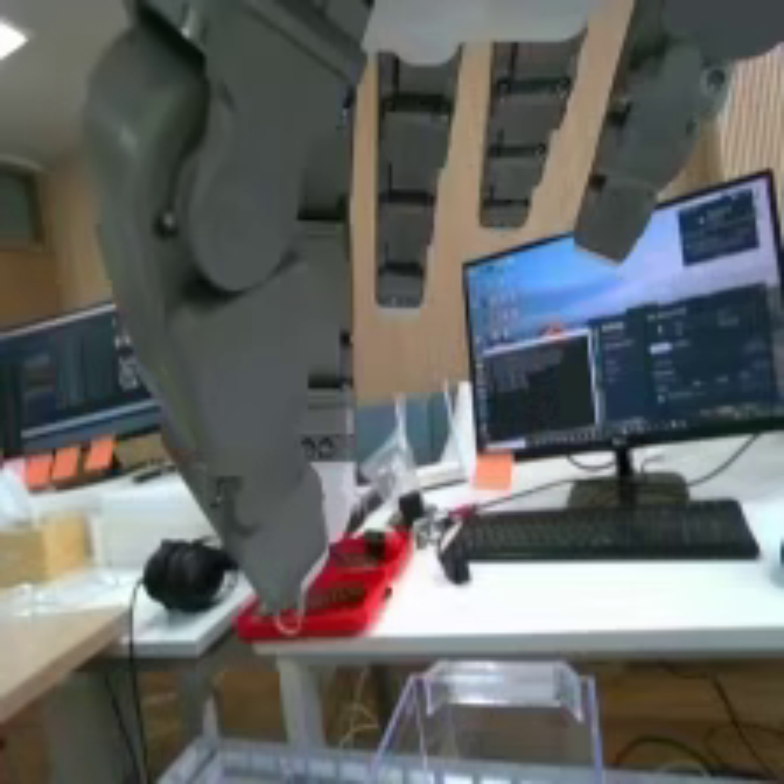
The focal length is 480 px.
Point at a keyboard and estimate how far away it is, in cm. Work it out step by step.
Location: (698, 530)
Opposite edges: (441, 550), (748, 525)
Size in the image = sqrt((748 - 441)^2 + (550 - 525)^2) = 308 px
True size: about 42.9 cm
Distance from the camera = focal length * true size / size in the image = 480 * 42.9 / 308 = 66.9 cm
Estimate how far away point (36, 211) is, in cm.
392.3
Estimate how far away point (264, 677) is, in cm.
212.6
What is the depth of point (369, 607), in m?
0.647
